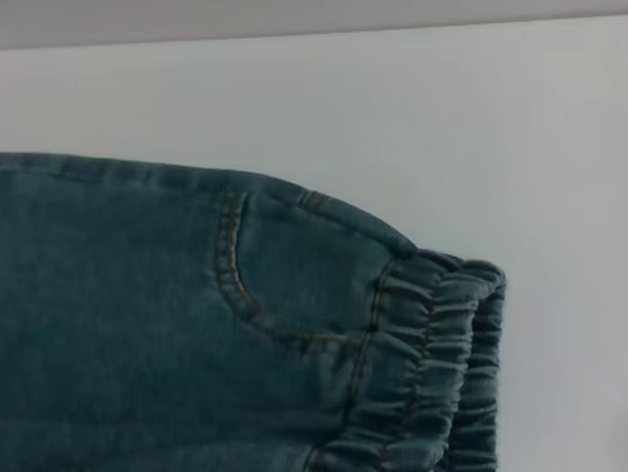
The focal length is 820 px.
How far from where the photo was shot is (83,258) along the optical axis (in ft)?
1.291

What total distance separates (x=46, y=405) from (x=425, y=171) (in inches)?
7.95

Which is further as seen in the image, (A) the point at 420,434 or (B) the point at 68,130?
(B) the point at 68,130

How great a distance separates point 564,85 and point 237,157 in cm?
17.0

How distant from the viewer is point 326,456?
295 mm

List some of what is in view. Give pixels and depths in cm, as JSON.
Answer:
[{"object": "waistband", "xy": [428, 399], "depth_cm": 31.2}]

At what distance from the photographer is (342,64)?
0.450m

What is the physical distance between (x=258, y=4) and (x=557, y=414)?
26.5 cm

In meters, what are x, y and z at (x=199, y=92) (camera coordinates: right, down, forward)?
(-0.062, -0.078, 0.454)

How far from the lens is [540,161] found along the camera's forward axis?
0.394 meters

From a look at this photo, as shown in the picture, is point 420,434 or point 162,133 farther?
point 162,133

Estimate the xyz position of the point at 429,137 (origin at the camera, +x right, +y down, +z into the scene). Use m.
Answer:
(0.058, -0.049, 0.412)

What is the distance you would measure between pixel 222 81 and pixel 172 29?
0.152 ft

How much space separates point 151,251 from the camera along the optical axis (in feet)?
1.279

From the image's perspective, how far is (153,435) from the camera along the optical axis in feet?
1.014

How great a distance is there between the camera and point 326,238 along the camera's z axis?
0.373 metres

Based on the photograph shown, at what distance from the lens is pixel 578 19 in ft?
1.453
